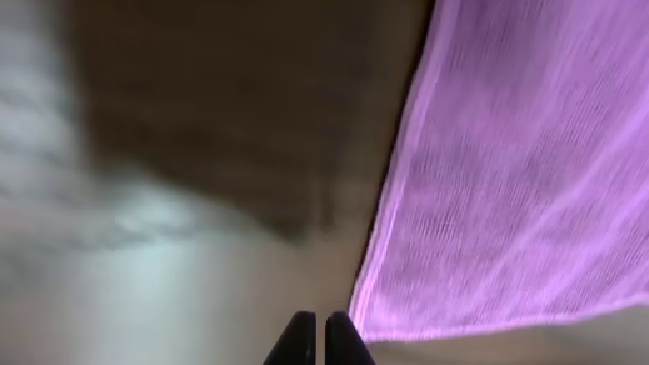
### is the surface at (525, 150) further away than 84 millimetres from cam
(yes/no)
yes

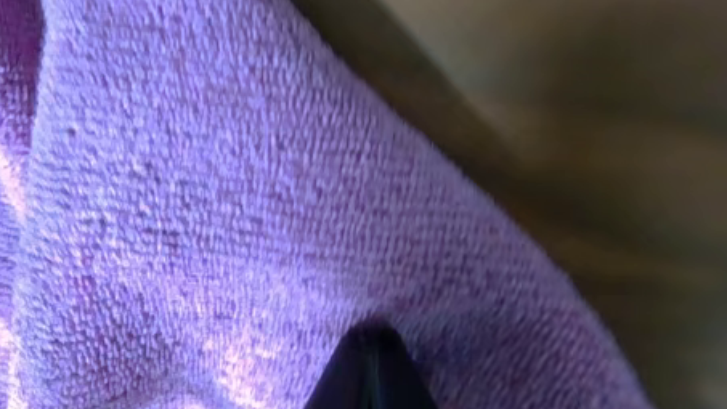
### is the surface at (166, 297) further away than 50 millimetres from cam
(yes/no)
yes

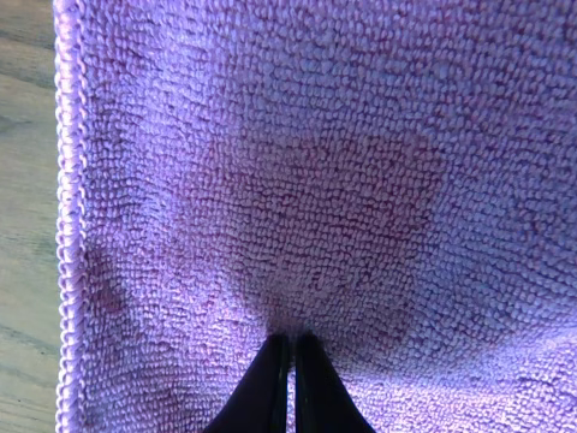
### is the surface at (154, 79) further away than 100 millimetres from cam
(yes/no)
no

